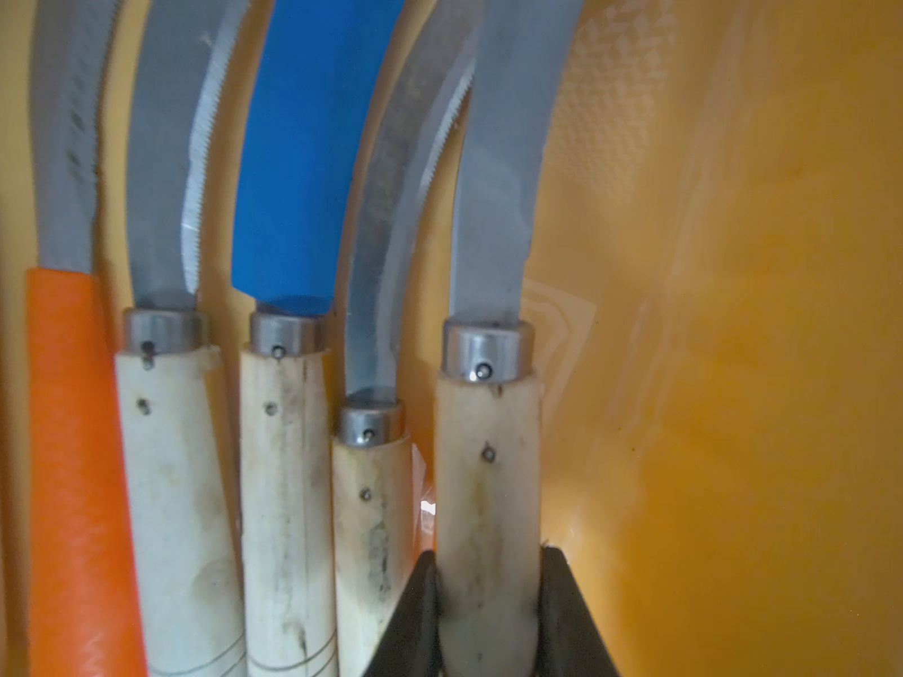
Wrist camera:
Measured against the claw, the blue blade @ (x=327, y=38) lies left.
Right now, the orange-handled sickle @ (x=86, y=640) is 9.6cm from the gripper tips.
To point right at the pale wooden sickle handle @ (x=485, y=414), the image-frame shift for the gripper is up.
The alignment correction needed for the grey-bladed sickle @ (x=436, y=74) in the end effector's frame is 0.8cm left and 10.0cm up.
